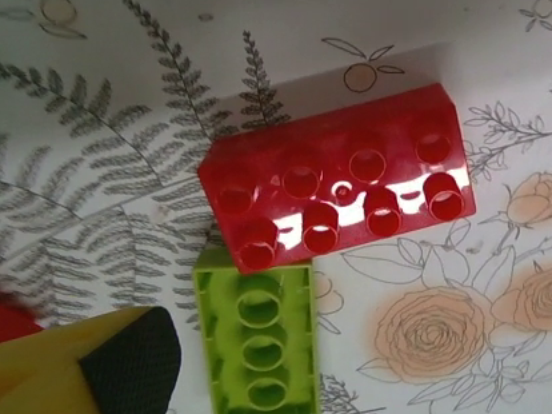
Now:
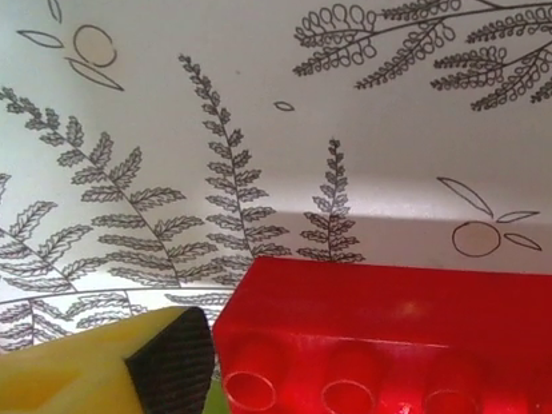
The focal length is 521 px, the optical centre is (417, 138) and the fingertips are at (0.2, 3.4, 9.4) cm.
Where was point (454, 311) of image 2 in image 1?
[356, 117]
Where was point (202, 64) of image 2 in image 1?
[140, 2]
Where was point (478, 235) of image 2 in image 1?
[360, 74]
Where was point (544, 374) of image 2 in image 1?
[419, 129]
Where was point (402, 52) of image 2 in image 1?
out of view
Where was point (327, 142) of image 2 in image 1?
[241, 35]
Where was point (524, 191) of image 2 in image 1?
[380, 31]
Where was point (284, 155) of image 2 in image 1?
[214, 54]
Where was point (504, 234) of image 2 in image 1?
[377, 68]
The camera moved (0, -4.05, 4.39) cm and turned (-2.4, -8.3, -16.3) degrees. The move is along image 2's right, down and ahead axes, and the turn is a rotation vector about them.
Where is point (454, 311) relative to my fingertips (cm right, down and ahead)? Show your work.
Same point in image 1: (356, 117)
Lens distortion: small
Corrected for the turn = (356, 117) rotated by (2.4, 8.3, 16.3) degrees = (442, 90)
Parallax in y = 90 − 311 = -221 px
Pixels from centre = 90 − 138 = -48 px
Depth = (focal length × move down − pixels from centre × move ahead) / parallax = (521 × (-4.05) − (-48) × 4.39) / (-221) = (-2110.05 − (-210.72)) / (-221) = -1899.33 / (-221) = 8.6 cm
Right of the camera = (x − centre x) × depth / focal length = (454 − 417) × 8.6 / 521 = 0.6 cm
Down from the camera = (y − centre y) × depth / focal length = (311 − 138) × 8.6 / 521 = 2.9 cm
Offset = (right, down, depth) − fingertips = (0.6, 2.9, 8.6) − (0.2, 3.4, 9.4) = (0.4, -0.5, -0.8) cm
Is that point where the fingertips would close? yes
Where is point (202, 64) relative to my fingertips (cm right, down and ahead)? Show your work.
Same point in image 1: (140, 2)
Lens distortion: small
Corrected for the turn = (140, 2) rotated by (2.4, 8.3, 16.3) degrees = (275, -72)
Parallax in y = -72 − 64 = -136 px
Pixels from centre = -72 − 138 = -210 px
Depth = (focal length × move down − pixels from centre × move ahead) / parallax = (521 × (-4.05) − (-210) × 4.39) / (-136) = (-2110.05 − (-921.9)) / (-136) = -1188.15 / (-136) = 8.7 cm
Right of the camera = (x − centre x) × depth / focal length = (202 − 417) × 8.7 / 521 = -3.6 cm
Down from the camera = (y − centre y) × depth / focal length = (64 − 138) × 8.7 / 521 = -1.2 cm
Offset = (right, down, depth) − fingertips = (-3.6, -1.2, 8.7) − (0.2, 3.4, 9.4) = (-3.8, -4.6, -0.7) cm
Is that point where the fingertips would close? no
